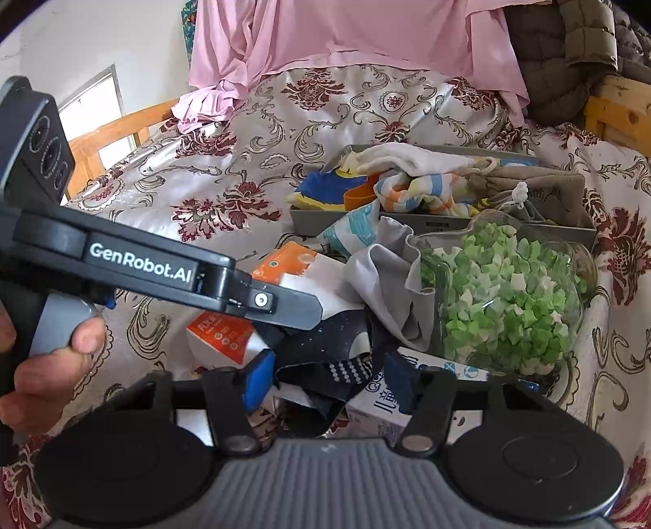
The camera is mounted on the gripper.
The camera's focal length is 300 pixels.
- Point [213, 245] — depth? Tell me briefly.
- About 334 millimetres from the camera.
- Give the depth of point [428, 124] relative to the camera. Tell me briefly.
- The depth is 513 millimetres.
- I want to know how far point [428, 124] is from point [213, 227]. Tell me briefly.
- Approximately 449 millimetres.
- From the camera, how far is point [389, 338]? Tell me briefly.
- Roughly 194 millimetres.
